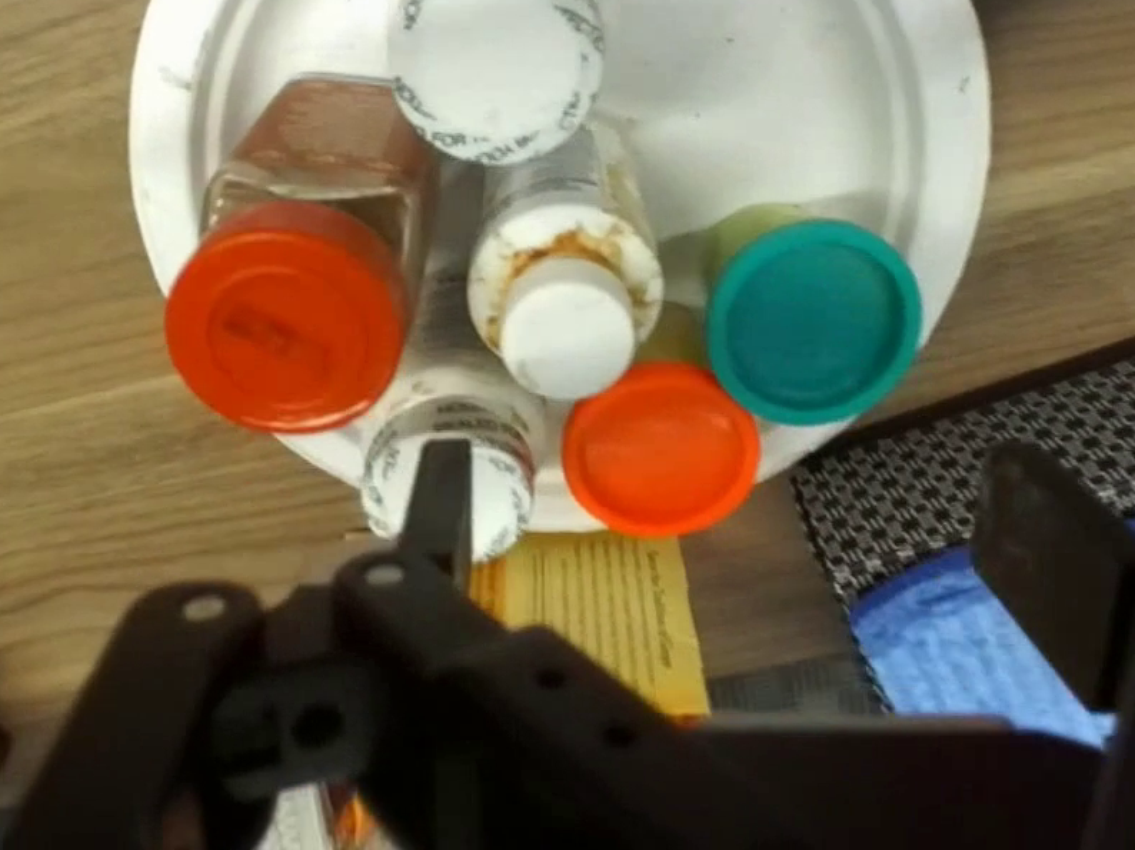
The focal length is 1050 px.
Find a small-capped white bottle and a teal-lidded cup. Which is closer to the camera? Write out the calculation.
Small-capped white bottle: pixel (569, 323), depth ≈ 20.4 cm
Teal-lidded cup: pixel (812, 323), depth ≈ 25.2 cm
Comparison: 20.4 < 25.2
Closer to the camera: small-capped white bottle
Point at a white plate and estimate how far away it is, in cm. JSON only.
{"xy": [799, 9], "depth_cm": 26.2}
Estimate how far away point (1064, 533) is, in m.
0.14
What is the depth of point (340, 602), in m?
0.11
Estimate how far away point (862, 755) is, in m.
0.09
